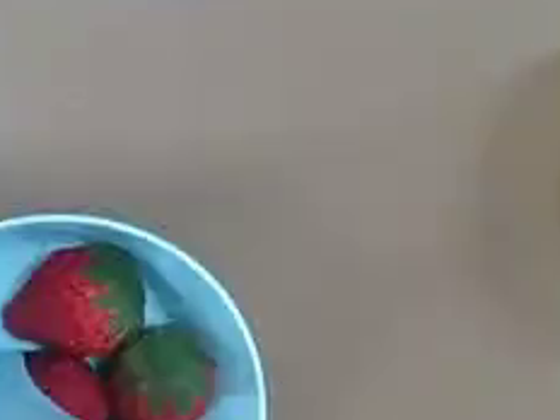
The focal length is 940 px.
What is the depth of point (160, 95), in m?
0.29
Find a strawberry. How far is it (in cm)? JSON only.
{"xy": [78, 305], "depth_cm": 24.9}
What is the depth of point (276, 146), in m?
0.30
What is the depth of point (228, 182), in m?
0.30
